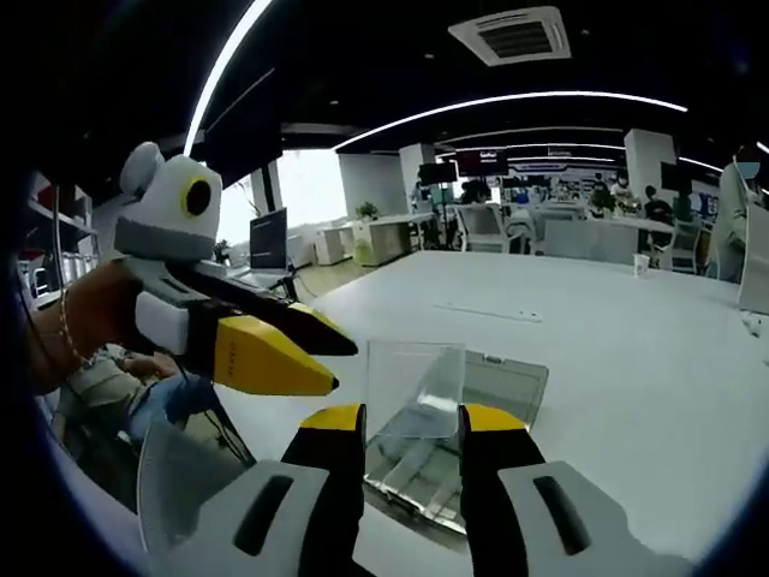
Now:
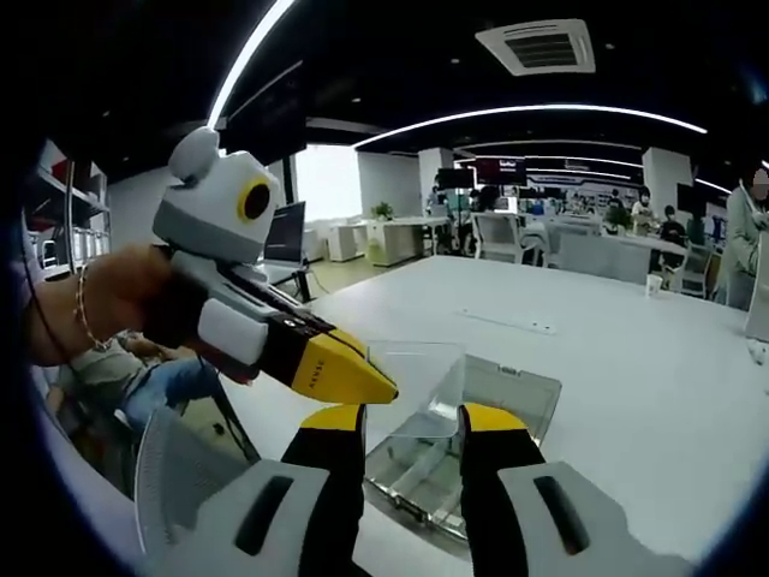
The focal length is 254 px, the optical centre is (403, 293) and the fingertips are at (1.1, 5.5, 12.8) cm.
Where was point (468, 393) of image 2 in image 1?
[453, 384]
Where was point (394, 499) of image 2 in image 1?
[385, 494]
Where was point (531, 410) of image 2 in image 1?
[518, 397]
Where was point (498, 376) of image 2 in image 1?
[482, 366]
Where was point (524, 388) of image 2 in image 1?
[510, 377]
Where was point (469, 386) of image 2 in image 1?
[454, 377]
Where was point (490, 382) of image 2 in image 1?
[475, 373]
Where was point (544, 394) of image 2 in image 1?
[531, 381]
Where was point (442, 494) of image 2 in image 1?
[434, 487]
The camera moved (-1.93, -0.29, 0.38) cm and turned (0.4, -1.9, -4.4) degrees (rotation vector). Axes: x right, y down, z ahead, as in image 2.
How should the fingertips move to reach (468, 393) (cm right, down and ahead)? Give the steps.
In image 1: (453, 384)
Lens distortion: too large to triangulate
Depth by eye ≈ 32.8 cm
Right of the camera ≈ 9.0 cm
Down from the camera ≈ 14.1 cm
From the fingertips = (right, down, depth) − fingertips = (9.0, 14.1, 32.8) − (1.1, 5.5, 12.8) = (7.9, 8.6, 20.0) cm
Would closing now pinch that exact spot? no
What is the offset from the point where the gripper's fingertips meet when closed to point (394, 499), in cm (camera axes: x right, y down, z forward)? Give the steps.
In image 1: (385, 494)
Lens distortion: too large to triangulate
Depth by eye ≈ 19.3 cm
Right of the camera ≈ -0.9 cm
Down from the camera ≈ 20.8 cm
From the fingertips = (right, down, depth) − fingertips = (-0.9, 20.8, 19.3) − (1.1, 5.5, 12.8) = (-2.0, 15.3, 6.5) cm
Would closing now pinch that exact spot? no
